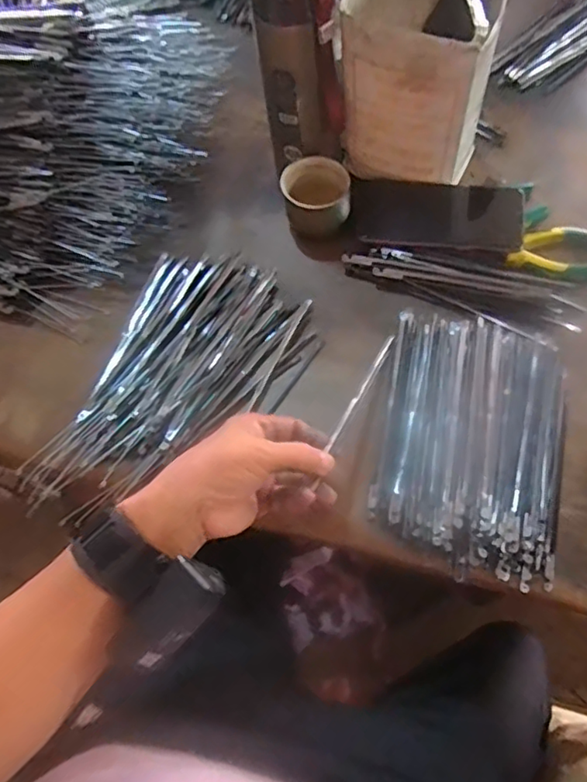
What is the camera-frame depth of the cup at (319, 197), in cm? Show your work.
Opposite edges: (314, 156), (314, 238)
Actual size parallel to the image plane ≈ 7.8 cm
Size in pixels = 238 - 156 = 82 px
Focal length ≈ 580 px
Depth = focal length · actual size / size in pixels = 580 · 7.8 / 82 = 55.2 cm
